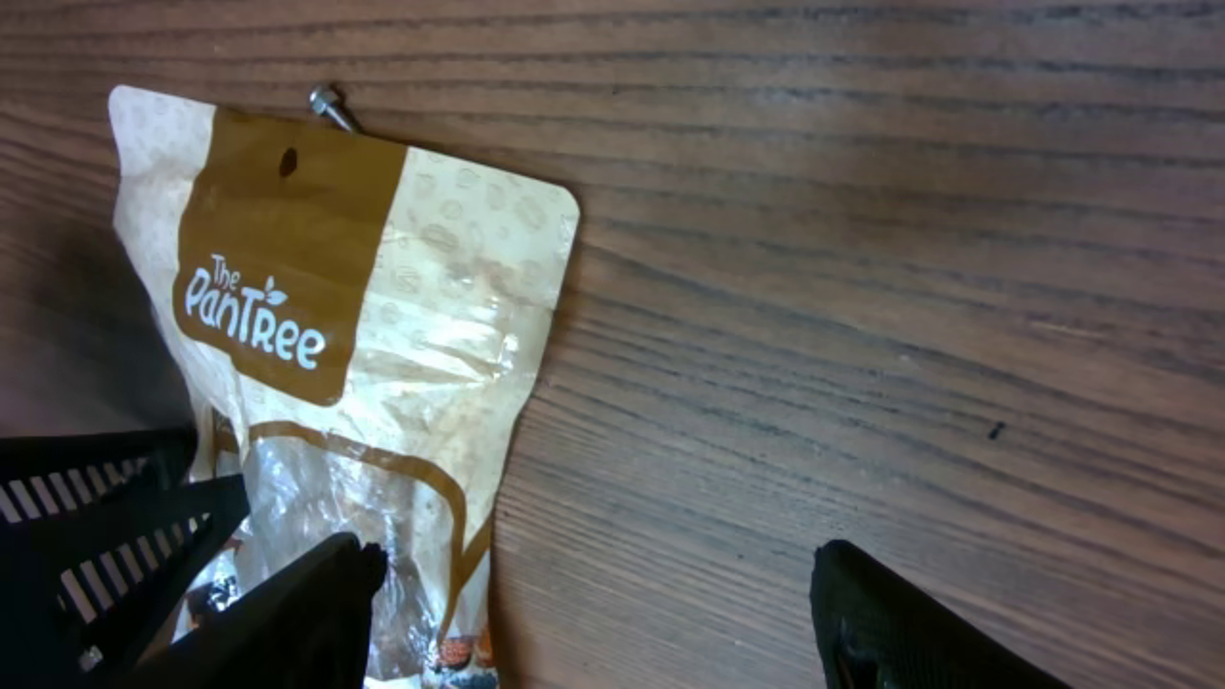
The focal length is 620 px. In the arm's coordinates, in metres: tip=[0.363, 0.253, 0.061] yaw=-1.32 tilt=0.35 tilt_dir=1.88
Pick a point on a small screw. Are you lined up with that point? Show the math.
Small screw: pixel (326, 98)
Going straight down, the gripper lands at: (702, 372)
Offset right in the image ≈ -0.101 m
Offset up in the image ≈ 0.060 m
Image right, in the arm's axes = (cos(yaw), sin(yaw)) = (cos(-1.32), sin(-1.32)) = (0.248, -0.969)
Image up, in the arm's axes = (-sin(yaw), cos(yaw)) = (0.969, 0.248)
Move = offset right * image right + offset up * image up = -0.101 * (0.248, -0.969) + 0.060 * (0.969, 0.248) = (0.033, 0.113) m
Goal = tip + move = (0.363, 0.253) + (0.033, 0.113) = (0.396, 0.366) m
Length of the move = sqrt(0.033^2 + 0.113^2) = 0.118 m
Lined up (within 0.02 m)? 0.118 >= 0.02, so no
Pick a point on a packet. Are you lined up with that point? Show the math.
Packet: pixel (351, 257)
Going straight down, the gripper lands at: (702, 372)
Offset right in the image ≈ -0.088 m
Offset up in the image ≈ 0.024 m
Image right, in the arm's axes = (cos(yaw), sin(yaw)) = (cos(-1.32), sin(-1.32)) = (0.248, -0.969)
Image up, in the arm's axes = (-sin(yaw), cos(yaw)) = (0.969, 0.248)
Move = offset right * image right + offset up * image up = -0.088 * (0.248, -0.969) + 0.024 * (0.969, 0.248) = (0.001, 0.091) m
Goal = tip + move = (0.363, 0.253) + (0.001, 0.091) = (0.364, 0.344) m
Length of the move = sqrt(0.001^2 + 0.091^2) = 0.091 m
Lined up (within 0.02 m)? 0.091 >= 0.02, so no
